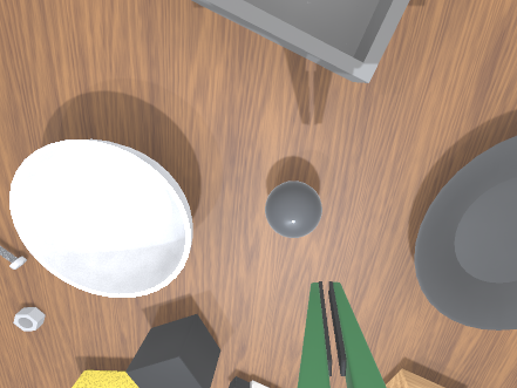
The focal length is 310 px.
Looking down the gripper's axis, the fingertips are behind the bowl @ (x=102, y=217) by 9.1 centimeters.
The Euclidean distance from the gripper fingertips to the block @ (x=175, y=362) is 14.8 centimeters.
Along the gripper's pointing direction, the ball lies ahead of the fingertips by 6.2 centimeters.
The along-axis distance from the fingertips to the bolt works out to 9.0 centimeters.
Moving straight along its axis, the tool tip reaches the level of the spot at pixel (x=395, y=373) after 9.9 centimeters.
